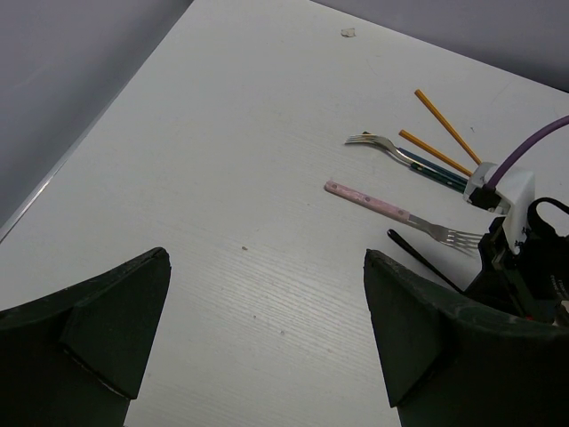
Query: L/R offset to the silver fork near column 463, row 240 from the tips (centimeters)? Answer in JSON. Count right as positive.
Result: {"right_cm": 24.8}
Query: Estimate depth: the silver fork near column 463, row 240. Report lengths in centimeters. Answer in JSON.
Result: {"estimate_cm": 45.5}
